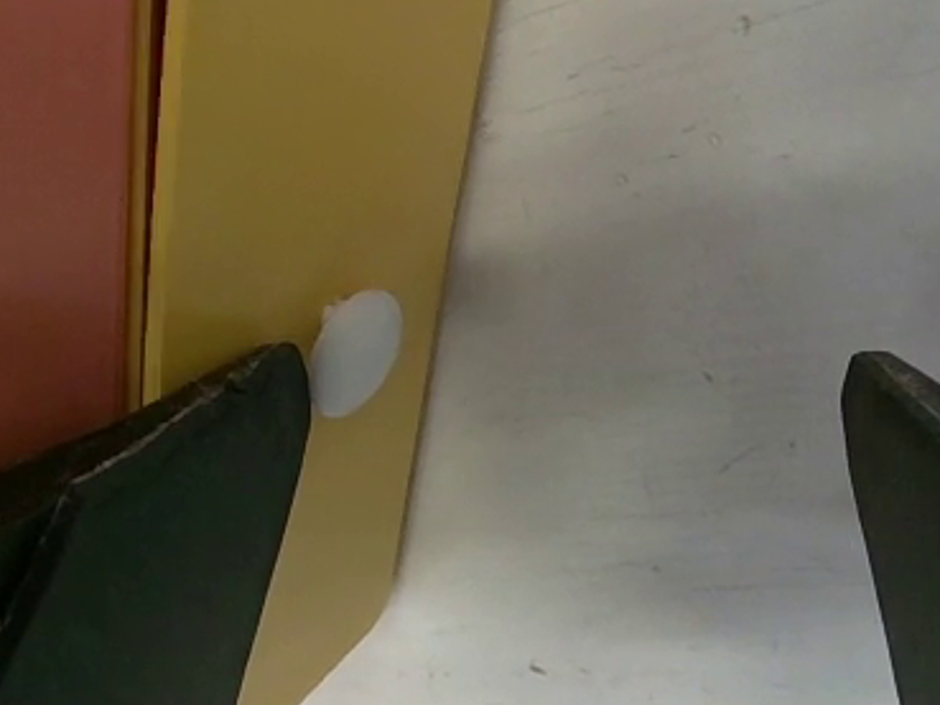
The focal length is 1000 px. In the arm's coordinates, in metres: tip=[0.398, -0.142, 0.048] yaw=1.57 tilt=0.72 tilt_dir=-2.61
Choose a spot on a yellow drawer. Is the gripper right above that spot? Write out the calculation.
Yellow drawer: at (327, 21)
Going straight down, the gripper lands at: (655, 308)
Error right in the image ≈ -0.022 m
Error up in the image ≈ 0.051 m
Image right, in the arm's axes = (cos(yaw), sin(yaw)) = (cos(1.57), sin(1.57)) = (0.001, 1.000)
Image up, in the arm's axes = (-sin(yaw), cos(yaw)) = (-1.000, 0.001)
Move = error right · image right + error up · image up = -0.022 · (0.001, 1.000) + 0.051 · (-1.000, 0.001) = (-0.051, -0.022) m
New position = tip + move = (0.398, -0.142) + (-0.051, -0.022) = (0.347, -0.164) m
Distance to move = √((-0.051)² + (-0.022)²) = 0.056 m
Lined up (within 0.02 m)? 0.056 ≥ 0.02, so no
